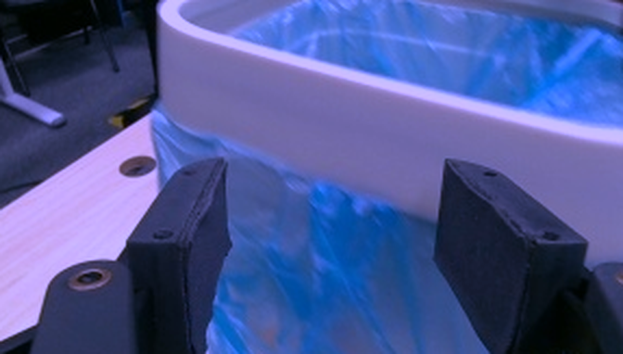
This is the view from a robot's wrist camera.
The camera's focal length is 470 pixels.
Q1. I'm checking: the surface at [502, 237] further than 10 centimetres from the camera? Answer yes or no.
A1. no

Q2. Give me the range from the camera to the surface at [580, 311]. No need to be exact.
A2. 7 centimetres

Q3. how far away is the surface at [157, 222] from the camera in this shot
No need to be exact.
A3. 8 centimetres

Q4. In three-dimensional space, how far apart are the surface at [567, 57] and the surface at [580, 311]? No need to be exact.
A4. 20 centimetres

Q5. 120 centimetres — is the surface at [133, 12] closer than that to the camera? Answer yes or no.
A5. no

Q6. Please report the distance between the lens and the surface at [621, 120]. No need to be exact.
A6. 19 centimetres

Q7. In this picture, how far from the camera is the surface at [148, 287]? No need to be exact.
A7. 7 centimetres

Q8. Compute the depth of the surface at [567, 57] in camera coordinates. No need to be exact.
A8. 23 centimetres

